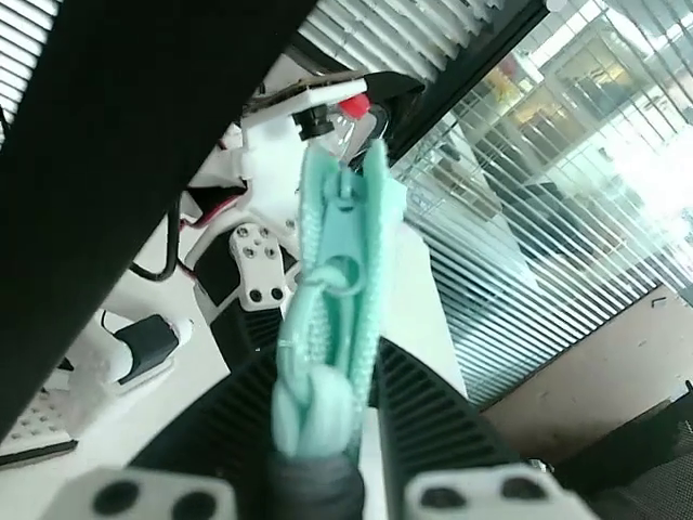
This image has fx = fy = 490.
1. Which is further into the scene, the slider at (341, 265) or pixel (522, 286)?
pixel (522, 286)
2. What's the distance to pixel (415, 241) from the camera position?
around 90.8 centimeters
3. Can you measure the slider at (341, 265) to pixel (143, 497)?
around 5.5 centimeters
4. Measure how much further back pixel (654, 332) is relative to pixel (395, 454).
around 116.9 centimeters
5. Find the depth of pixel (258, 445).
around 9.2 centimeters
